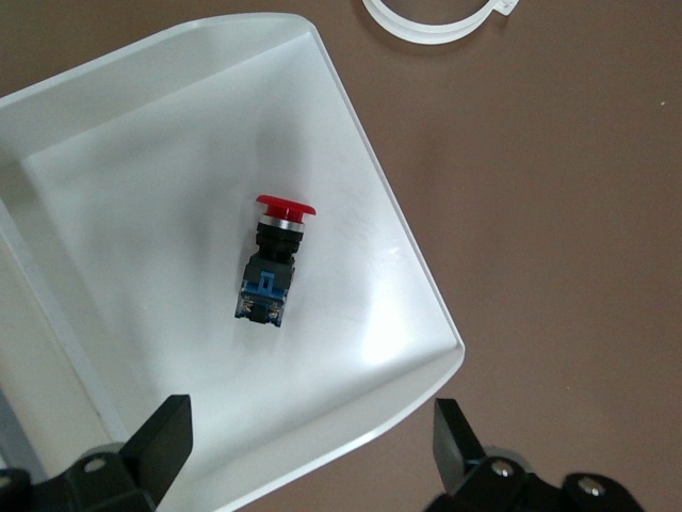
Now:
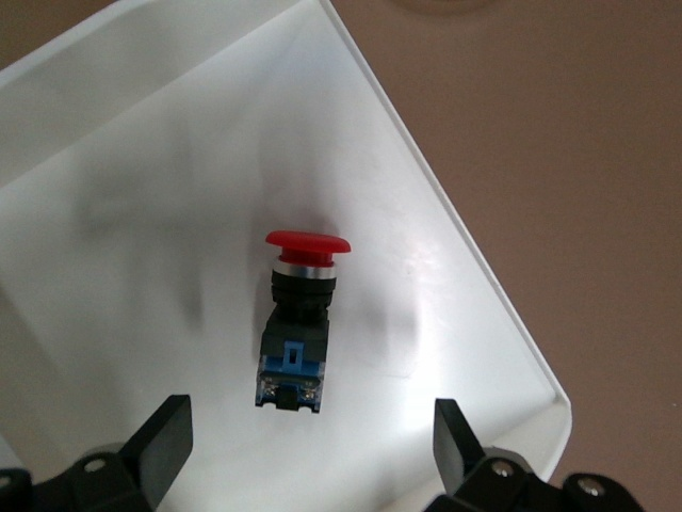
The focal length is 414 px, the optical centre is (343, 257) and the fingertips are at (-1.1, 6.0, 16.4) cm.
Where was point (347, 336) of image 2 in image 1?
[307, 283]
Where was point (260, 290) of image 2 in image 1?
[246, 239]
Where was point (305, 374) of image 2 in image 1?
[273, 297]
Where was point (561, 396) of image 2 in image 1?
[460, 344]
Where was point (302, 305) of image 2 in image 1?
[276, 248]
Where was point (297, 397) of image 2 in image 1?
[266, 314]
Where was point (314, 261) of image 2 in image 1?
[289, 218]
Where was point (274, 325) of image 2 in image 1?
[255, 259]
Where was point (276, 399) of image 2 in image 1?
[250, 314]
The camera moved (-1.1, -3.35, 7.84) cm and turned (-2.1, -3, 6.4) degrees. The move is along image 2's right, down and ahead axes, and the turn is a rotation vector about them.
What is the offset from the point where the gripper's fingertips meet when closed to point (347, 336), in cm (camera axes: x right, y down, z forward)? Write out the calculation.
Same point in image 1: (307, 283)
Lens distortion: small
With the camera's turn undone = (307, 283) rotated by (2.1, 3, -6.4) degrees = (331, 270)
Shift in y = 270 − 336 = -66 px
Pixels from centre = 270 − 257 = 13 px
Depth = (focal length × move down − pixels from centre × move ahead) / shift = (414 × (-3.35) − 13 × 7.84) / (-66) = (-1386.9 − 101.92) / (-66) = -1488.82 / (-66) = 22.6 cm
Right of the camera = (x − centre x) × depth / focal length = (347 − 343) × 22.6 / 414 = 0.2 cm
Down from the camera = (y − centre y) × depth / focal length = (336 − 257) × 22.6 / 414 = 4.3 cm
From the fingertips = (right, down, depth) − fingertips = (0.2, 4.3, 22.6) − (-1.1, 6.0, 16.4) = (1.3, -1.7, 6.2) cm
Between the fingers? no
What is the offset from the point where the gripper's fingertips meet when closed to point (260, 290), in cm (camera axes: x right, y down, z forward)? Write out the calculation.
Same point in image 1: (246, 239)
Lens distortion: small
With the camera's turn undone = (246, 239) rotated by (2.1, 3, -6.4) degrees = (266, 234)
Shift in y = 234 − 290 = -56 px
Pixels from centre = 234 − 257 = -23 px
Depth = (focal length × move down − pixels from centre × move ahead) / shift = (414 × (-3.35) − (-23) × 7.84) / (-56) = (-1386.9 − (-180.32)) / (-56) = -1206.58 / (-56) = 21.5 cm
Right of the camera = (x − centre x) × depth / focal length = (260 − 343) × 21.5 / 414 = -4.3 cm
Down from the camera = (y − centre y) × depth / focal length = (290 − 257) × 21.5 / 414 = 1.7 cm
From the fingertips = (right, down, depth) − fingertips = (-4.3, 1.7, 21.5) − (-1.1, 6.0, 16.4) = (-3.2, -4.3, 5.1) cm
Between the fingers? no
